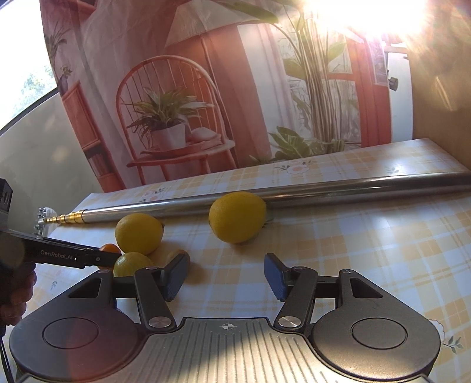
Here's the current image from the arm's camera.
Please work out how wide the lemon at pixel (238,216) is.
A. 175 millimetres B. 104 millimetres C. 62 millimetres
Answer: C
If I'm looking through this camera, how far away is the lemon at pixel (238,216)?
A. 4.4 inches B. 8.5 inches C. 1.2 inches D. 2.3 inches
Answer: B
